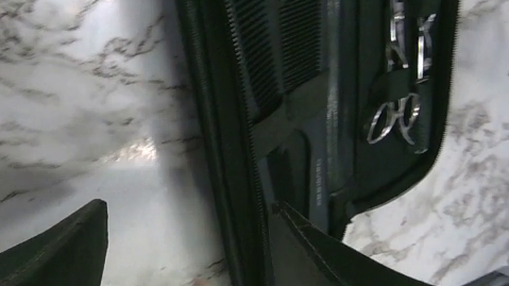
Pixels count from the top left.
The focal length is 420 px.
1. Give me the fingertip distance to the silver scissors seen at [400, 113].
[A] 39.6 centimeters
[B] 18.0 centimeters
B
